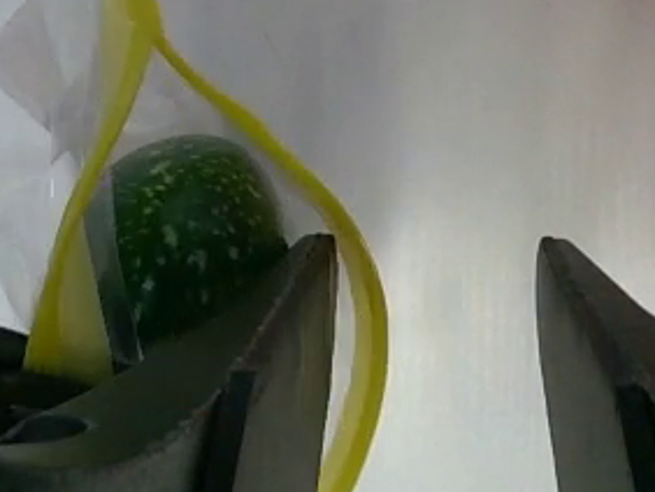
depth reading for the zip-top bag at (19, 98): 29.0 cm
measured depth of pixel (379, 59): 24.8 cm
the food at (184, 233) distance from viewpoint: 14.8 cm
the zip-top bag at (19, 98) distance from the food at (184, 233): 16.5 cm
depth to pixel (409, 193): 25.7 cm
pixel (421, 235) observed depth: 25.9 cm
camera range to pixel (486, 469): 27.5 cm
